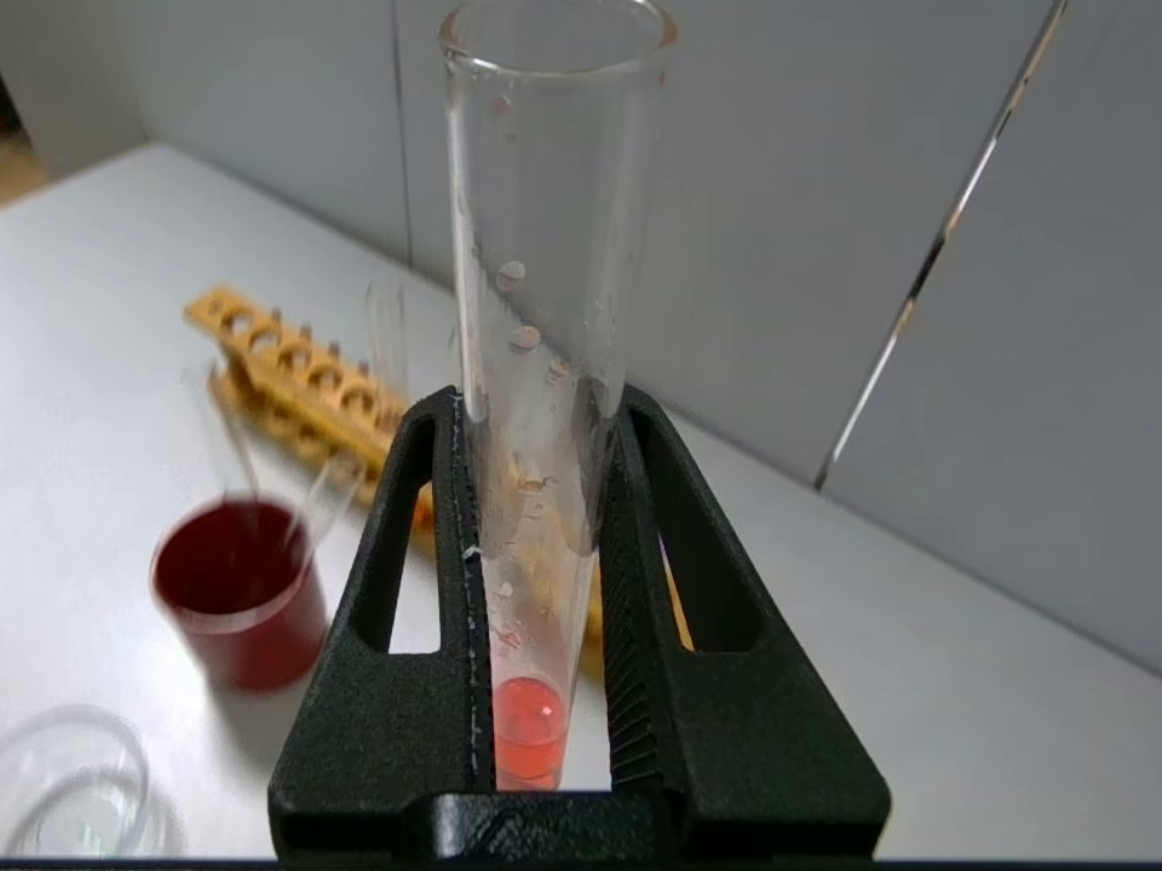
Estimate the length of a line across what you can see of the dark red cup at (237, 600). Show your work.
True size ≈ 7.5 cm
Endpoints: (184, 637), (308, 553)
Size in pixels = √((308 - 184)² + (637 - 553)²) = 150 px
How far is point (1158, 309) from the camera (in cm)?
35.0
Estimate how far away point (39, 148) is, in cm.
118.1
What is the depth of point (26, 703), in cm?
43.6
